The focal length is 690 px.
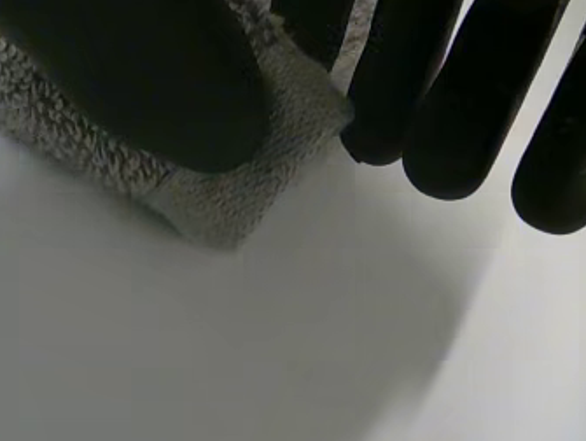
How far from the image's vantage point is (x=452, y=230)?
189mm

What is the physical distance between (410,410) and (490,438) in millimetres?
22

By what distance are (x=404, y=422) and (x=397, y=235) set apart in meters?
0.052

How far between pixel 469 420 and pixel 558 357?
0.046m

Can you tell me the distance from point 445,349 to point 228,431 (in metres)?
0.062

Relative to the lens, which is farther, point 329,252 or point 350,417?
point 329,252

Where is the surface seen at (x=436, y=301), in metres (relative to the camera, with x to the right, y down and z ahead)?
(0.035, 0.020, 0.166)

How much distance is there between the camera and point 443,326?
161 millimetres

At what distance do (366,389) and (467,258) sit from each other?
2.47 inches

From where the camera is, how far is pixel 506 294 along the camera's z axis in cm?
18.4

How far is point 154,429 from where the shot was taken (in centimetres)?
10.9

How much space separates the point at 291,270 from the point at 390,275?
28 mm

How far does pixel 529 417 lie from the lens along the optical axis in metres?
0.157

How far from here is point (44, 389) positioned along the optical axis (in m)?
0.106

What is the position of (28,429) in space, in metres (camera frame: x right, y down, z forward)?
(-0.037, 0.029, 0.100)

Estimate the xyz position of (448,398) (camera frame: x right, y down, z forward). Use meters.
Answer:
(0.034, 0.038, 0.147)

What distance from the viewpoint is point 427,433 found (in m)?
0.137

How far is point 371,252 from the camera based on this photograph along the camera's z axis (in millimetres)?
165

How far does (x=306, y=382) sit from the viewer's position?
130mm

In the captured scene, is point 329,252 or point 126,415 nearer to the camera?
point 126,415
